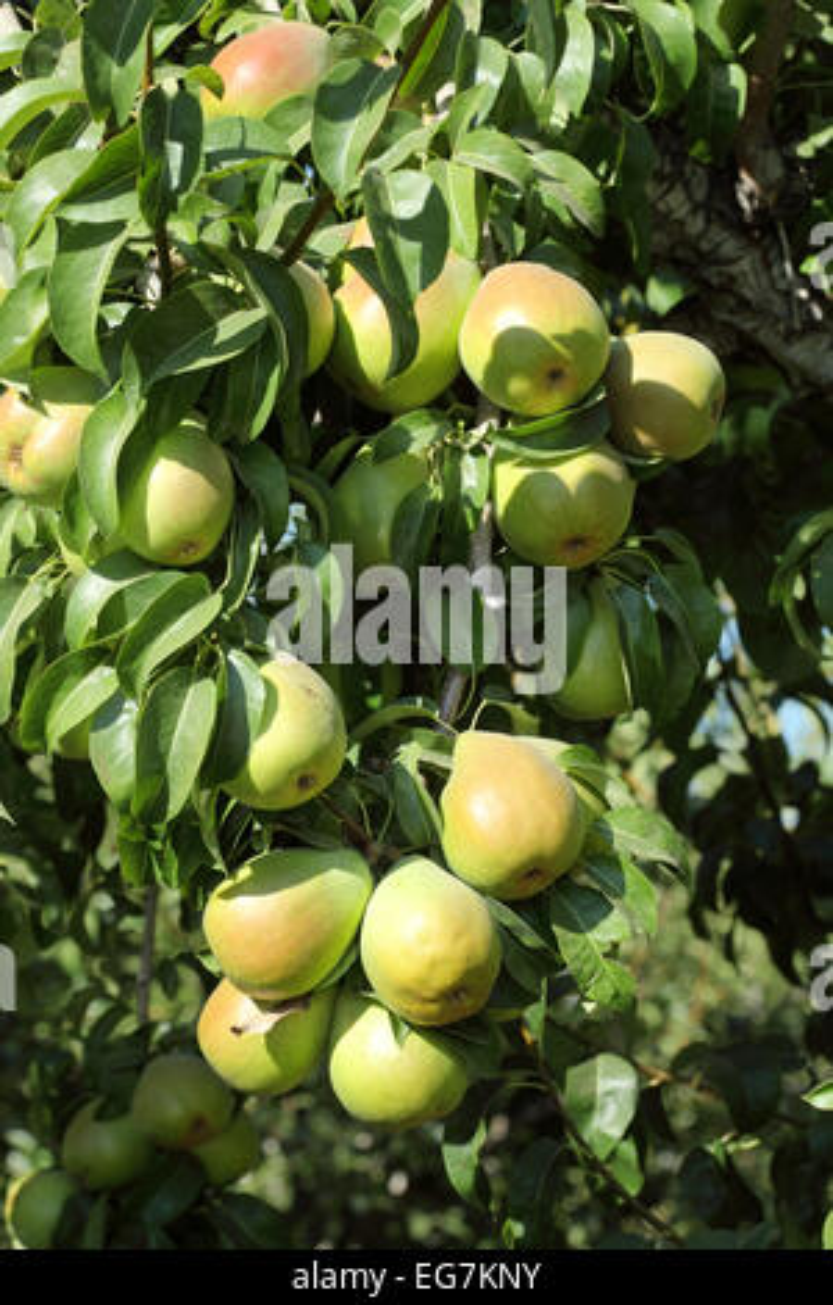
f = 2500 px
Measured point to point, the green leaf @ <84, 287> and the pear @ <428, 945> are 33.2 cm apart.
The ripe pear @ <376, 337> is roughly 7.3 cm across.
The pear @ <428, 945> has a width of 6.0 cm.
